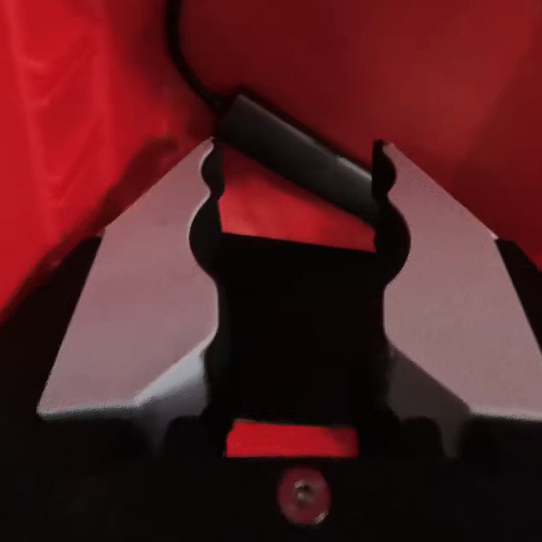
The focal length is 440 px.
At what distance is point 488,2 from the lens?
0.120 metres

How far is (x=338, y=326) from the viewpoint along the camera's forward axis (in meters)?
0.171

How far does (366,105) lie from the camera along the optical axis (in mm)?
150

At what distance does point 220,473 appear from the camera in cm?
5.7

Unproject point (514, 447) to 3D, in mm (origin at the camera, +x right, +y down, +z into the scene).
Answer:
(32, 22, 62)

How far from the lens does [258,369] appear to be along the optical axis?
162 mm

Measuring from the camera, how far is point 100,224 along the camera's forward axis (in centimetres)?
13.6

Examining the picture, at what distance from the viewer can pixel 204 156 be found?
117 mm

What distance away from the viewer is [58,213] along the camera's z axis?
110mm

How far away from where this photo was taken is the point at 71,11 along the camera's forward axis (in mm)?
90
